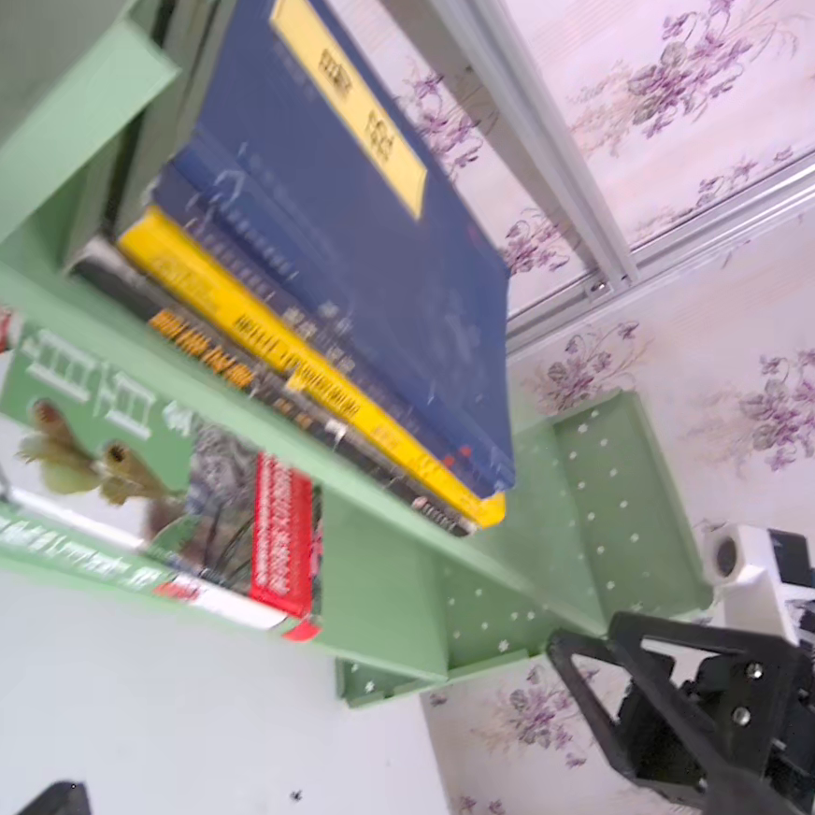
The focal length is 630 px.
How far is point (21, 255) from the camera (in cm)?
16.0
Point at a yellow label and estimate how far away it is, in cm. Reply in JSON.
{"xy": [299, 25], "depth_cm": 22.7}
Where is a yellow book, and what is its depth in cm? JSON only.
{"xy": [163, 251], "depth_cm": 17.2}
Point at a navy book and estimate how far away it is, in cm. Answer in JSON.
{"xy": [306, 158], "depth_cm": 20.6}
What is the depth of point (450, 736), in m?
0.82
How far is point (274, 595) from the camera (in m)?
0.36
